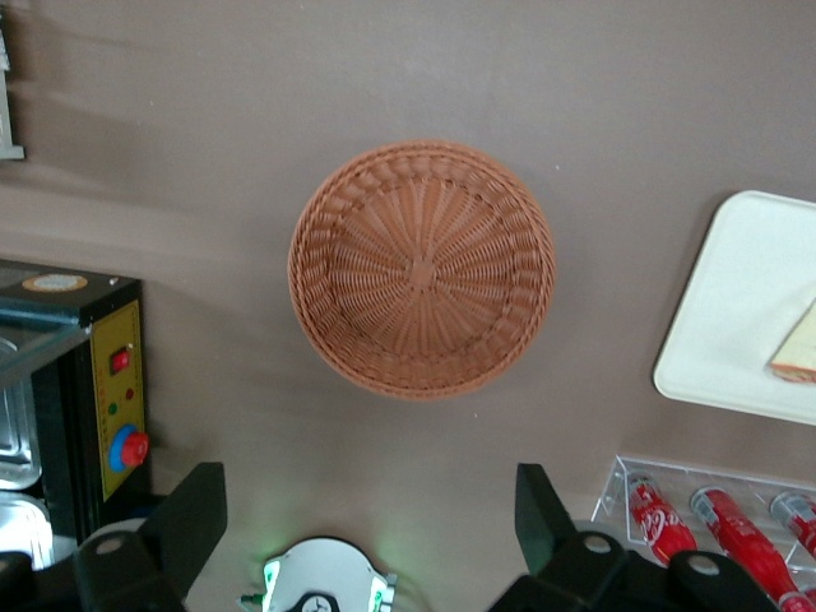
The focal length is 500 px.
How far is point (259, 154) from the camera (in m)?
0.563
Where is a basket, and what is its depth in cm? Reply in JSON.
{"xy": [423, 258], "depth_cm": 58.6}
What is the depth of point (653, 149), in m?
0.551
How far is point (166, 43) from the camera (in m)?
0.528
